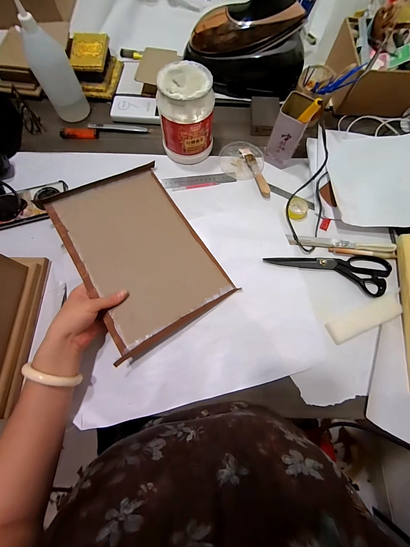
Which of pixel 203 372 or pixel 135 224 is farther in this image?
pixel 135 224

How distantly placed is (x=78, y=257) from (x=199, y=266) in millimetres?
220

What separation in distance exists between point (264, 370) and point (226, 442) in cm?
17.5

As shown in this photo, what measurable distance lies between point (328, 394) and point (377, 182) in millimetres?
442

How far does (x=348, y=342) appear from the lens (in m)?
0.406

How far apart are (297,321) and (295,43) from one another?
602 mm

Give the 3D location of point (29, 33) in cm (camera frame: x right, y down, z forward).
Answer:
(-32.6, -44.7, 41.8)

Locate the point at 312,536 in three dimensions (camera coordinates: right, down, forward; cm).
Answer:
(7.7, 18.8, 16.1)

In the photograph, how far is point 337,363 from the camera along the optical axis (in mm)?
398

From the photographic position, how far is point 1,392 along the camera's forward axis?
34.2 cm

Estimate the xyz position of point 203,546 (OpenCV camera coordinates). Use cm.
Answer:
(-0.1, 19.2, 15.8)

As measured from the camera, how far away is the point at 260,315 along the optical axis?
0.420 m

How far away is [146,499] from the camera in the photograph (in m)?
0.194

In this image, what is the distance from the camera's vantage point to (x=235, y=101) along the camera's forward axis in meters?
0.572

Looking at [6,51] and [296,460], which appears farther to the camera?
[6,51]

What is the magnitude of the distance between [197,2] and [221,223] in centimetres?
75.2

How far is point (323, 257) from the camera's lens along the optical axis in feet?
1.510

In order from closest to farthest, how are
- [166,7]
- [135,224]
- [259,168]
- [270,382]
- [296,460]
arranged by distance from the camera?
[296,460] < [270,382] < [135,224] < [259,168] < [166,7]

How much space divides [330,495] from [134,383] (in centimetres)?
29.6

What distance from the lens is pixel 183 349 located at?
400mm

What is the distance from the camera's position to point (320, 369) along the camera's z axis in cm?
39.4

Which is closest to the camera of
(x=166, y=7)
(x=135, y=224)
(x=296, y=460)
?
(x=296, y=460)

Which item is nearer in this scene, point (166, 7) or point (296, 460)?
point (296, 460)
